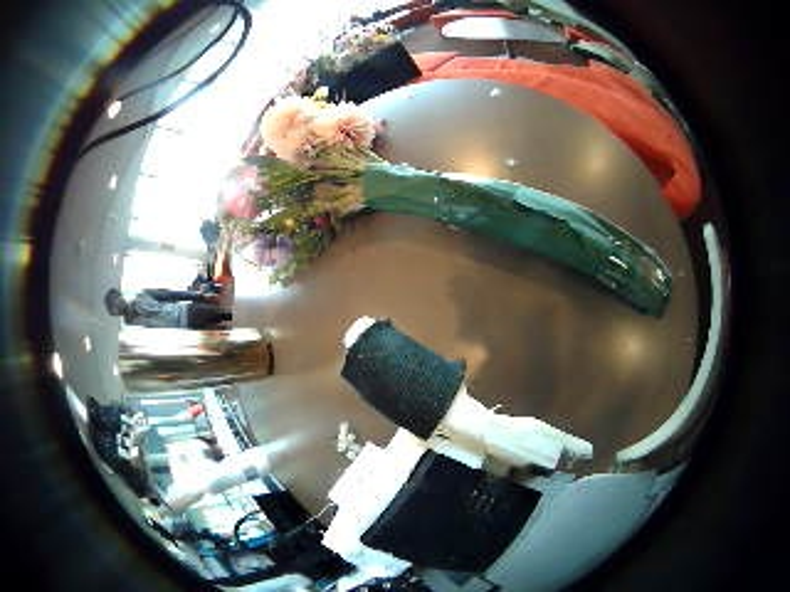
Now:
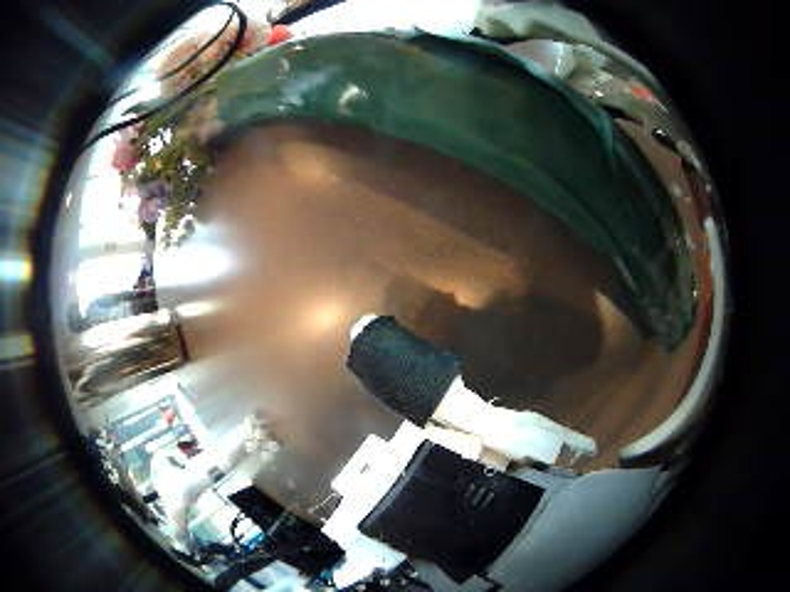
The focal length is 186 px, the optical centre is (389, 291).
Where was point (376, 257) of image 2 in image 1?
[475, 334]
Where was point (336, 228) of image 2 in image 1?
[455, 316]
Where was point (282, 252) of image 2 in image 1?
[417, 322]
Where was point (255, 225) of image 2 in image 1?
[394, 300]
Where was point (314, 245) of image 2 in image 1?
[440, 323]
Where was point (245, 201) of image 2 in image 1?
[384, 281]
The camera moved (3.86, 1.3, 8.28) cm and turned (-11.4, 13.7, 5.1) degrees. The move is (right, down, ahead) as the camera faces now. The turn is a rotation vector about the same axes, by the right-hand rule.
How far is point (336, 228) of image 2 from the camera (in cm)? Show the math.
Same point in image 1: (455, 316)
Lens distortion: small
Without the rotation = (455, 316) rotated by (11.4, -13.7, -5.1) degrees = (408, 275)
Parallax in x = 408 − 336 = 72 px
Pixels from centre = 408 − 389 = 19 px
Depth = (focal length × move right − pixels from centre × move ahead) ÷ parallax = (186 × 3.86 − 19 × 8.28) ÷ 72 = (717.96 − 157.32) ÷ 72 = 560.64 ÷ 72 = 7.8 cm
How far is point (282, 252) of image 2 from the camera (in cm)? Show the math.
Same point in image 1: (417, 322)
Lens distortion: too large to triangulate
Depth ≈ 8.3 cm
